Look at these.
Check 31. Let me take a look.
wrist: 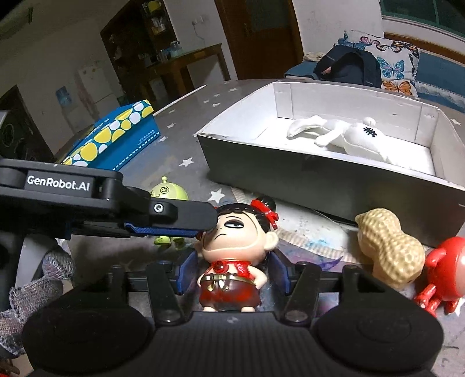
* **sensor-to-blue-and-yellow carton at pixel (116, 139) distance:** 36.4 cm
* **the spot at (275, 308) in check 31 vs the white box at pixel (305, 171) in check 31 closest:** the spot at (275, 308) in check 31
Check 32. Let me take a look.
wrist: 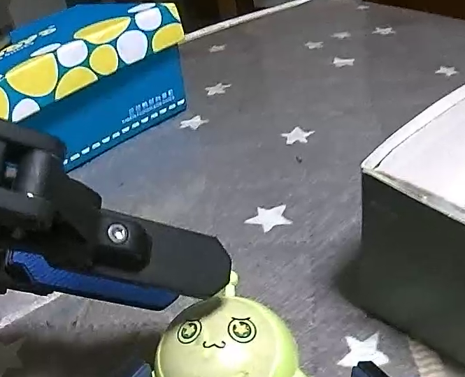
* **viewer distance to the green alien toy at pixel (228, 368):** 13.5 cm
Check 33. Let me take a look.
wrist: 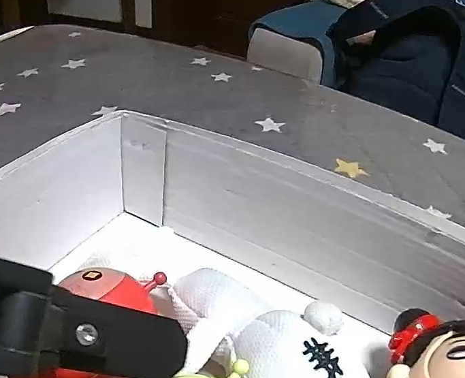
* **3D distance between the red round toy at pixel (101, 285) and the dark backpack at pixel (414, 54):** 110.8 cm
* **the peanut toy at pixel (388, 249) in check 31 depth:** 11.2 cm
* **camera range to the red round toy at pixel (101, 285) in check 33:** 18.7 cm
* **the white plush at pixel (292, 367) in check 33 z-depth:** 16.2 cm
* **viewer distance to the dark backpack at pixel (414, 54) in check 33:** 111.6 cm
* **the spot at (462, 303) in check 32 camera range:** 16.4 cm
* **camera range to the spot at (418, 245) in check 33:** 21.1 cm
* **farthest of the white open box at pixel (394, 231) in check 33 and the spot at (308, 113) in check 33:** the spot at (308, 113) in check 33
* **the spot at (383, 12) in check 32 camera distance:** 63.5 cm
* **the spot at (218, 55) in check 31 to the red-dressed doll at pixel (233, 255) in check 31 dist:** 265.9 cm
